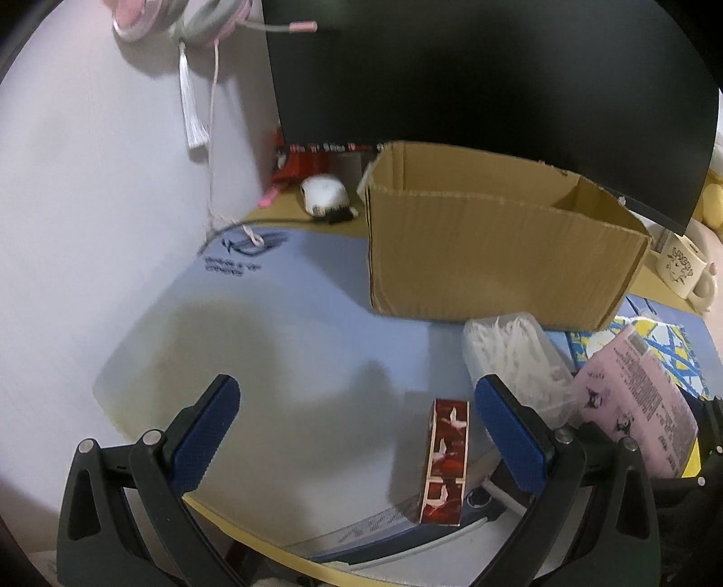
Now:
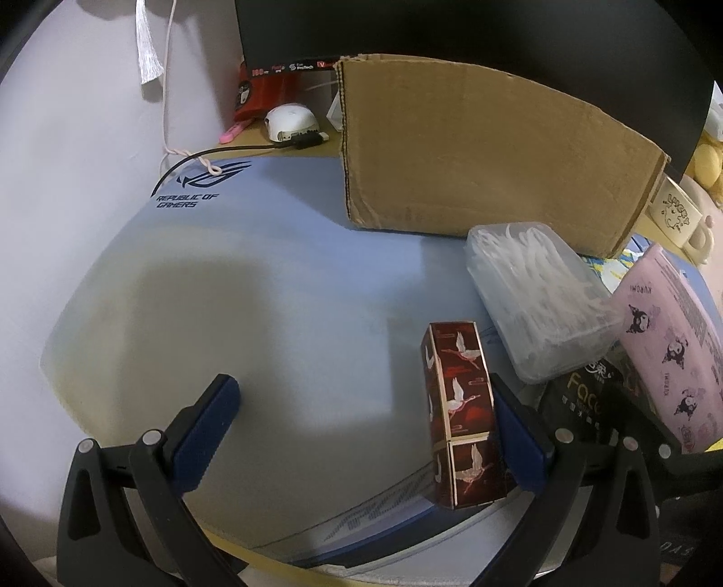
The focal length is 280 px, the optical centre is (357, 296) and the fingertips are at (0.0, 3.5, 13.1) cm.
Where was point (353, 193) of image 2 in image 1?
[375, 289]
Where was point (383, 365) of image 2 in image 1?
[392, 424]
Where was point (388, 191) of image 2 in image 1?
[403, 290]
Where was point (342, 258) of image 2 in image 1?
[364, 340]
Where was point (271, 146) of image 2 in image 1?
[307, 220]
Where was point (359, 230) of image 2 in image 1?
[379, 316]
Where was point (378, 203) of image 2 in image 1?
[395, 299]
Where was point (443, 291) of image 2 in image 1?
[442, 371]
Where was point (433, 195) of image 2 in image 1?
[438, 294]
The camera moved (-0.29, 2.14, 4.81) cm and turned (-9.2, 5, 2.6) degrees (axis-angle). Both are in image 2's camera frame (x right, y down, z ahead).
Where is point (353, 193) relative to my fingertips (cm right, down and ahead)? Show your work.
In image 1: (375, 289)
Lens distortion: too large to triangulate
Depth ≈ 15.2 cm
Right of the camera ≈ -0.3 cm
Down from the camera ≈ -5.9 cm
From the fingertips = (right, down, depth) − fingertips = (-0.3, -5.9, 15.2) − (0.0, 3.5, 13.1) = (-0.3, -9.4, 2.1) cm
Between the fingers? no
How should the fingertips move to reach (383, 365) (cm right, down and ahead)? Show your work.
In image 1: (392, 424)
Lens distortion: too large to triangulate
Depth ≈ 12.2 cm
Right of the camera = (x − centre x) × depth ÷ focal length = (383 − 357) × 12.2 ÷ 280 = 1.1 cm
Down from the camera = (y − centre y) × depth ÷ focal length = (365 − 296) × 12.2 ÷ 280 = 3.0 cm
From the fingertips = (right, down, depth) − fingertips = (1.1, 3.0, 12.2) − (0.0, 3.5, 13.1) = (1.1, -0.5, -0.9) cm
Between the fingers? yes
